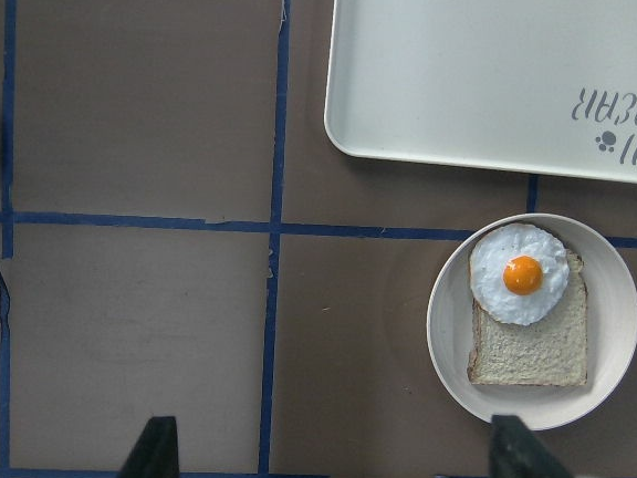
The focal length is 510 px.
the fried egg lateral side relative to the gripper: right
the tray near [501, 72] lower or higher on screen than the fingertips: higher
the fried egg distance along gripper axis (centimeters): 29.7
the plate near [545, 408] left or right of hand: right
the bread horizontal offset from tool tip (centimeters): right: 21.9
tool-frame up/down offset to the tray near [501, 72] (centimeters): up: 18.0
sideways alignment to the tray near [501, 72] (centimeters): right: 18.0
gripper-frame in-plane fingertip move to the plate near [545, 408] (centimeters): right: 22.5; down: 13.1
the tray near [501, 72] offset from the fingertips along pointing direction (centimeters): 33.5
